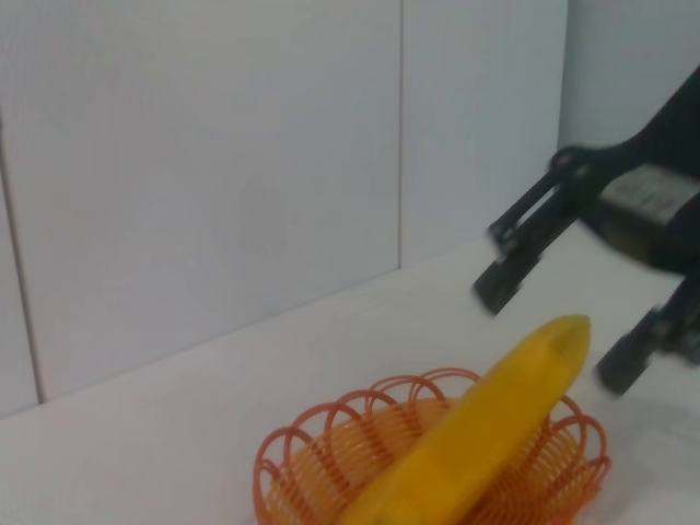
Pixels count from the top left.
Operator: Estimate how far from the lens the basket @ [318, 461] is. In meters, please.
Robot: That's 0.312 m.
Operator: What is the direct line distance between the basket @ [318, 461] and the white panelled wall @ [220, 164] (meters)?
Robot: I'd say 0.261 m.
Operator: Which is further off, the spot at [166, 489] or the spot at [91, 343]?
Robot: The spot at [91, 343] is farther.
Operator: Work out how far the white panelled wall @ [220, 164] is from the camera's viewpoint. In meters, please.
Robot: It's about 0.497 m away.
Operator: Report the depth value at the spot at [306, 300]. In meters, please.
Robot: 0.609 m, roughly.
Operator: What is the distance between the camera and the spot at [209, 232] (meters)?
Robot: Approximately 0.505 m.
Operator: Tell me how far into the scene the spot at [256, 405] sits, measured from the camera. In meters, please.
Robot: Maybe 0.438 m.
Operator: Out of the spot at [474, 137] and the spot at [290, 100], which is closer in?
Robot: That's the spot at [290, 100].
